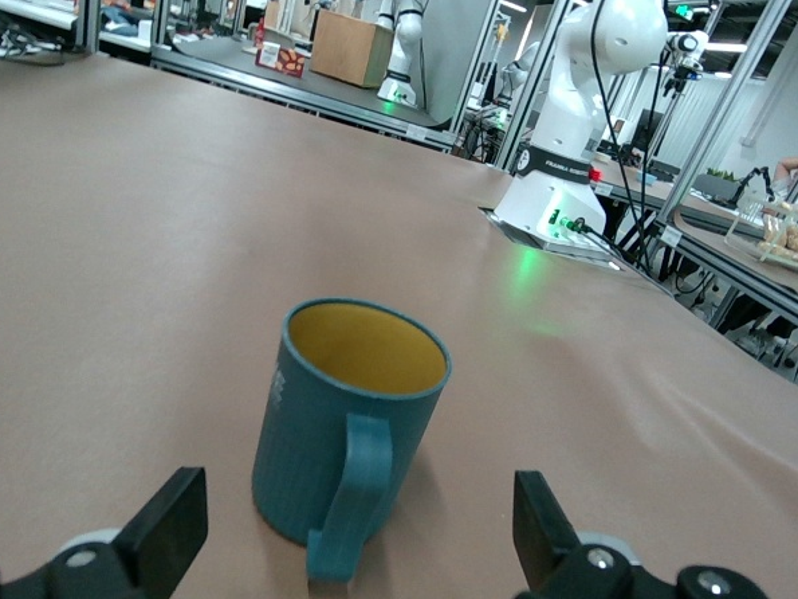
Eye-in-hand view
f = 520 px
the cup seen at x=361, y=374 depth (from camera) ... 268mm.
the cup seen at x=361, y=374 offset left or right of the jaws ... Left: 7mm.
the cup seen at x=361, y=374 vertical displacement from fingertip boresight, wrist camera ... Up: 6mm.
